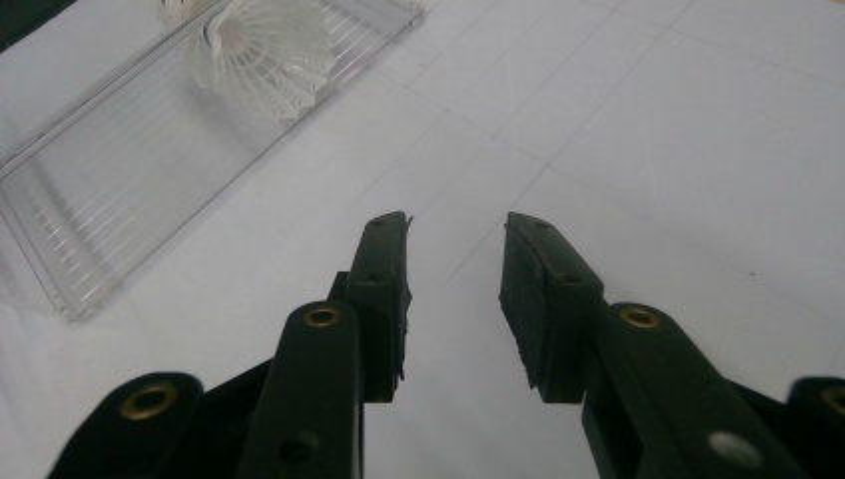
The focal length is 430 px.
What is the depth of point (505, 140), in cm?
20.7
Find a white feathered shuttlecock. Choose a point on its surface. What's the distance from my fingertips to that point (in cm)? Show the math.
Where the fingertips would meet: at (456, 264), depth ≈ 11.2 cm
White feathered shuttlecock: at (260, 54), depth ≈ 26.1 cm
Ahead = object depth - fingertip depth = 26.1 - 11.2 = 14.9 cm
Right of the fingertips ≈ -10.7 cm
Down from the fingertips ≈ -11.8 cm
Straight-line distance = √(ahead² + right² + down²) = √(14.9² + (-10.7)² + (-11.8)²) = 21.8 cm
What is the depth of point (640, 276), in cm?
16.7
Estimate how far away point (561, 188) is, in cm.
19.0
